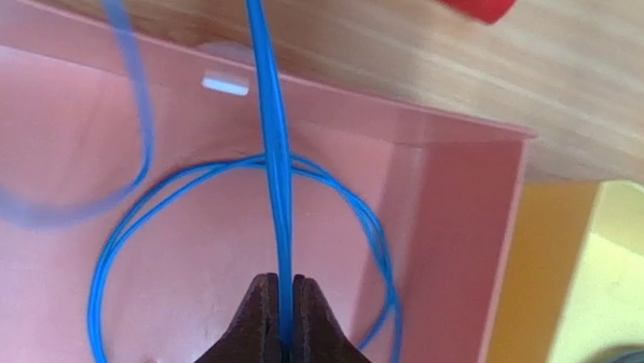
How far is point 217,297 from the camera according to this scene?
245mm

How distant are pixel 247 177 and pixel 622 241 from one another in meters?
0.165

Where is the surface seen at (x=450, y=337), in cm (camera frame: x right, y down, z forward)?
(4.2, 5.2, 23.4)

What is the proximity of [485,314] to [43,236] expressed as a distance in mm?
144

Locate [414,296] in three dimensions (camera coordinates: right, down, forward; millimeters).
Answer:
(34, 43, 259)

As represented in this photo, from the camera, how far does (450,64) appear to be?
0.283 meters

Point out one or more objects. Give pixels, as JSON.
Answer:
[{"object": "thin blue cable", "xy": [265, 59]}]

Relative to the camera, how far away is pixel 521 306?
247 millimetres

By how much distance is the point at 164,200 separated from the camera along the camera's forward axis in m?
0.238

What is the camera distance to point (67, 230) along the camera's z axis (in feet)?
0.743

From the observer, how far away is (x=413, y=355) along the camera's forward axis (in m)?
0.250

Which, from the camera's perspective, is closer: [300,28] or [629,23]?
[300,28]

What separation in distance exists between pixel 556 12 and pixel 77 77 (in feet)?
0.646

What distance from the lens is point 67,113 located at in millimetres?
227

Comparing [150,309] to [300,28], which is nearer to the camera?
[150,309]

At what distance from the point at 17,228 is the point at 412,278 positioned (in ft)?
0.460

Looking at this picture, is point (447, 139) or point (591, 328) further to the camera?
point (591, 328)

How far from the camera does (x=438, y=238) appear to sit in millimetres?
254
